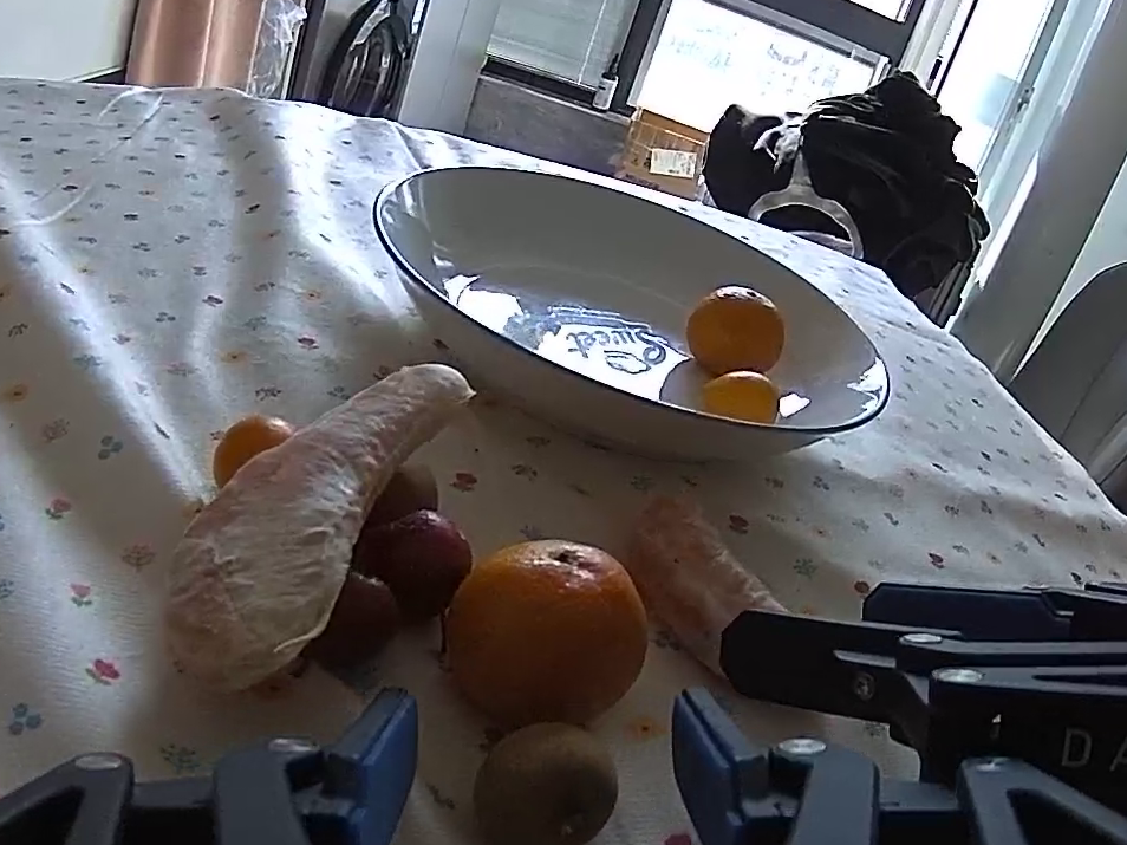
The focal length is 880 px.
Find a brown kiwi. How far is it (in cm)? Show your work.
Pixel: (548, 787)
Edge pixels: (476, 827), (612, 758)
Span in the image = √((612 - 476)² + (827 - 758)²) = 153 px
True span ≈ 2.9 cm
Distance from the camera = focal length · true span / span in the image = 880 · 2.9 / 153 = 16.7 cm
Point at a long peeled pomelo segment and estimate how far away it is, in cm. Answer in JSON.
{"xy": [312, 527], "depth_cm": 16.6}
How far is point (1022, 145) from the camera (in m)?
1.351
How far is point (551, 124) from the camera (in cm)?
266.8
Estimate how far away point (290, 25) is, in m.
1.327
